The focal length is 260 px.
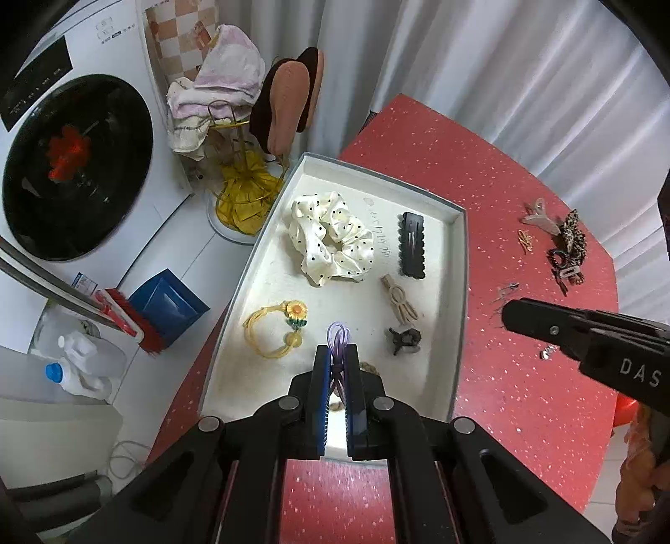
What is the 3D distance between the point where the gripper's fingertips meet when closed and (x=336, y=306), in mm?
118

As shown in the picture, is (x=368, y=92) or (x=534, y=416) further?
(x=368, y=92)

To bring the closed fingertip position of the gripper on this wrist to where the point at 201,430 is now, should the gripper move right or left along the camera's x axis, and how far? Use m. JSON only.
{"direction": "left", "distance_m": 0.042}

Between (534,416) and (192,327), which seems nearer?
(534,416)

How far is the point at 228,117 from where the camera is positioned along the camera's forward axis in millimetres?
458

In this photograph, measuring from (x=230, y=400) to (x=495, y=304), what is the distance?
319 mm

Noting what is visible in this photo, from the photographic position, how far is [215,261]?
83.0 centimetres

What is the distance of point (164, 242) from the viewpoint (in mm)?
805

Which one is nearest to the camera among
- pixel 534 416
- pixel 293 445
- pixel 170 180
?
pixel 293 445

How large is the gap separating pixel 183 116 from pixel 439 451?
24.53 inches

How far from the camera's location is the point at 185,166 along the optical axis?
0.756 metres

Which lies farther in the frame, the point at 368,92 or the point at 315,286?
the point at 368,92

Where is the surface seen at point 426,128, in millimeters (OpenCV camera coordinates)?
(167, -299, 404)

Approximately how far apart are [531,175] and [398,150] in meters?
0.366

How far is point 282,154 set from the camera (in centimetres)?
55.2

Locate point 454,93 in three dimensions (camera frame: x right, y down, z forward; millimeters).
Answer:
(298, -493, 474)

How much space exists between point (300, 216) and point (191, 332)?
0.700 m

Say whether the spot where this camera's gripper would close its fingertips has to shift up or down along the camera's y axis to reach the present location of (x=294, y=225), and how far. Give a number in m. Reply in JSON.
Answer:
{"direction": "up", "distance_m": 0.092}

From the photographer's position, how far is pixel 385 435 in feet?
0.232

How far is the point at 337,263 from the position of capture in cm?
24.4

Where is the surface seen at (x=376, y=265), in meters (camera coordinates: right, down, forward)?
(0.041, -0.023, 0.271)

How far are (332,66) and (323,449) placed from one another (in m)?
0.775

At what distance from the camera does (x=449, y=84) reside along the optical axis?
43.9 cm

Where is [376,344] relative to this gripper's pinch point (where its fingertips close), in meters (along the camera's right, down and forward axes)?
(0.037, 0.020, 0.111)

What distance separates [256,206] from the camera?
86.1 cm

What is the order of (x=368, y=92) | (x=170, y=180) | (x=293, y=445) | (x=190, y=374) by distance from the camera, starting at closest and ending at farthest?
1. (x=293, y=445)
2. (x=190, y=374)
3. (x=368, y=92)
4. (x=170, y=180)

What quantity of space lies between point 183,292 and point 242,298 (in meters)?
0.691
